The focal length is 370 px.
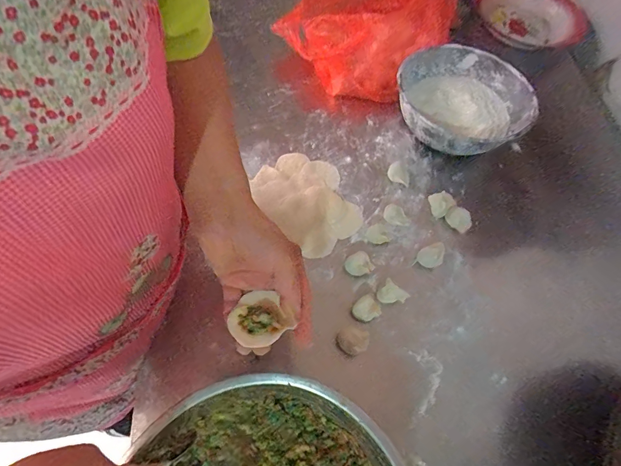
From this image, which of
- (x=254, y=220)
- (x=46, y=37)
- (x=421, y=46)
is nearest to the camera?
(x=46, y=37)

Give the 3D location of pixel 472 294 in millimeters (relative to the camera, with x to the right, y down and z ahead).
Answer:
(233, 89, 532)

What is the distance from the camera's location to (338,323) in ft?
1.688

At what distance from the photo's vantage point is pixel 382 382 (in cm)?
48.5

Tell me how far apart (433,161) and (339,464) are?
472mm

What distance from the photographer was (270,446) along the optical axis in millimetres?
383

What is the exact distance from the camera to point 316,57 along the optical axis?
2.139ft

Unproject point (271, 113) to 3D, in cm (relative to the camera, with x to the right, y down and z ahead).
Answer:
(-6.8, -20.9, 64.0)

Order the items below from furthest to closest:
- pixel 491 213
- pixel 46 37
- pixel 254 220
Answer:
pixel 491 213 → pixel 254 220 → pixel 46 37

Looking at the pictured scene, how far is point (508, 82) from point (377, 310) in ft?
1.516

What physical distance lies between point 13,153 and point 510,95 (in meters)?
0.708

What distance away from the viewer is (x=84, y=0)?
169 mm

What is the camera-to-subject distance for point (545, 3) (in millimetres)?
771

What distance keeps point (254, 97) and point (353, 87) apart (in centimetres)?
17.6

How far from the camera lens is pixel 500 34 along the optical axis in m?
0.776

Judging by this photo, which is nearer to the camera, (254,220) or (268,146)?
(254,220)

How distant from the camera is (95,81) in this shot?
0.611ft

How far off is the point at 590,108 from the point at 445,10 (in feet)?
1.577

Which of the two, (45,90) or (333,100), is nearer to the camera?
(45,90)

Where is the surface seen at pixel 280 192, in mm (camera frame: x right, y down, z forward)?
(-47, -64, 570)

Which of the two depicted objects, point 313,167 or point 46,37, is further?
point 313,167

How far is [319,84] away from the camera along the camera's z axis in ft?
2.179

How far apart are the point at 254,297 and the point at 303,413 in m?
0.149
